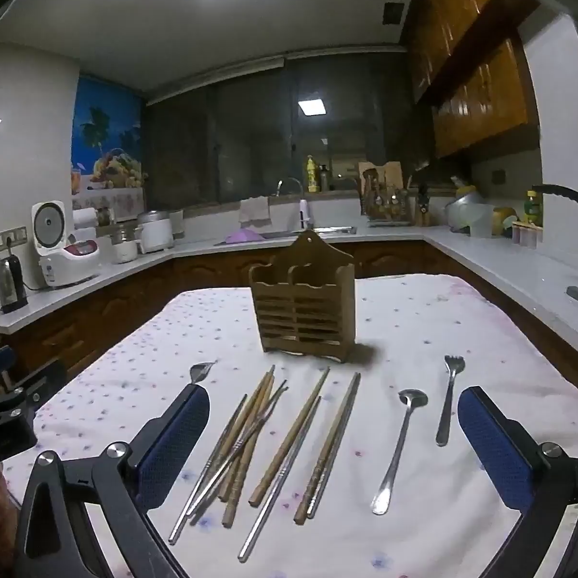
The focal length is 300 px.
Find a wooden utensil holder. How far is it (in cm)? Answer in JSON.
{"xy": [303, 295], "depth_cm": 41.4}
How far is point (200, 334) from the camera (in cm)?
54.3
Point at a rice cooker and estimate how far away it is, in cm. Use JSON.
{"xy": [153, 225], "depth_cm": 165.8}
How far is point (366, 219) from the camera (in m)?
1.917
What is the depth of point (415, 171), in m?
1.937
